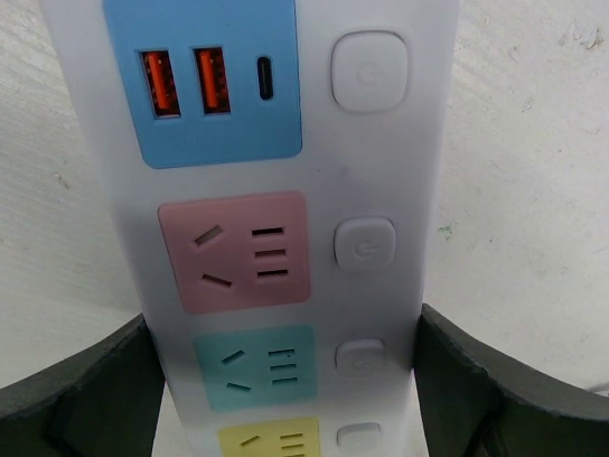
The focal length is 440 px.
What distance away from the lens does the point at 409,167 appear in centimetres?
9.9

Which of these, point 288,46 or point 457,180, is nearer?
point 288,46

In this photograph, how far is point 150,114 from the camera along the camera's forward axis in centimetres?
8.8

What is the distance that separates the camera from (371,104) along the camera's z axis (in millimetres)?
91

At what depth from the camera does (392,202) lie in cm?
10.3

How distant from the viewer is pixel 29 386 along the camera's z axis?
0.084 metres

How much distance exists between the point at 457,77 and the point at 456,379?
3.15 inches

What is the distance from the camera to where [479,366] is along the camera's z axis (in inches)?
3.54

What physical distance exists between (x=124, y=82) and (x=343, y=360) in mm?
92

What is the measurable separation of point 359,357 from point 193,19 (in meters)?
0.098

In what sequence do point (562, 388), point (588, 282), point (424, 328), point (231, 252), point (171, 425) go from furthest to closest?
point (171, 425) > point (588, 282) > point (424, 328) > point (231, 252) > point (562, 388)

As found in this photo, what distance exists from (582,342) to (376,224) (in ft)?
0.461

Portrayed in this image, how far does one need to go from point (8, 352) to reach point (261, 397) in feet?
0.311

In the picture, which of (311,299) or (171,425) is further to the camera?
(171,425)

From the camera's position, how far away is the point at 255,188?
0.321 feet

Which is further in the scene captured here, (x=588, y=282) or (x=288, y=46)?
(x=588, y=282)

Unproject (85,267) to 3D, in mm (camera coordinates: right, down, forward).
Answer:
(-70, 12, 141)

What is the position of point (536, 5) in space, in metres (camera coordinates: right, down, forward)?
(0.060, -0.058, 0.111)

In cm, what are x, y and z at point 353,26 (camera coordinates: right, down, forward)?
(0.9, -3.8, 8.2)

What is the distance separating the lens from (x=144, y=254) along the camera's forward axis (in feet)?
0.342

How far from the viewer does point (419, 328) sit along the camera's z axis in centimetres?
13.3

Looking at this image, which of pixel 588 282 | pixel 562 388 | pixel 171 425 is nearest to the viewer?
pixel 562 388
